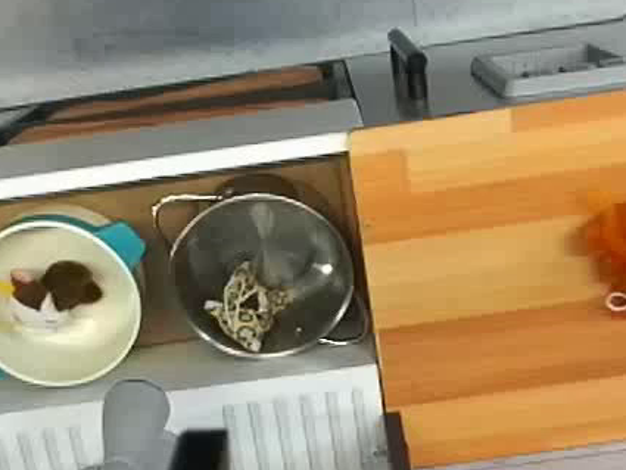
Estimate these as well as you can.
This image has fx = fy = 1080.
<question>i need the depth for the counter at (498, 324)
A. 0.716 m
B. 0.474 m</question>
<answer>A</answer>
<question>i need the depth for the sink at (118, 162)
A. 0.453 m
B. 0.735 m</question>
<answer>B</answer>
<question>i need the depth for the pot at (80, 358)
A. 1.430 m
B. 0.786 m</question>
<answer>B</answer>
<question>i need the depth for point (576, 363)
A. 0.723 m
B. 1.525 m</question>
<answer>A</answer>
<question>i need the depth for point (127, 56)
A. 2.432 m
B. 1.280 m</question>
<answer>B</answer>
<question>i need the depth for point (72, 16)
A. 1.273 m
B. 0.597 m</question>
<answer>A</answer>
